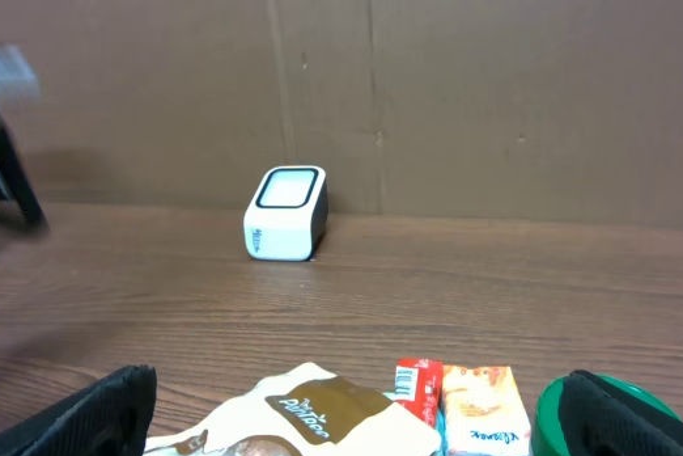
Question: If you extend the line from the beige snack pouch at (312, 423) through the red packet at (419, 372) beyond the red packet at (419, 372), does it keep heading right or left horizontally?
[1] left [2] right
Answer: 2

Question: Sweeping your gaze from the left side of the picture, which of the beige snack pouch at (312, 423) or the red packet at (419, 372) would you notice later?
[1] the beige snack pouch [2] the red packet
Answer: 2

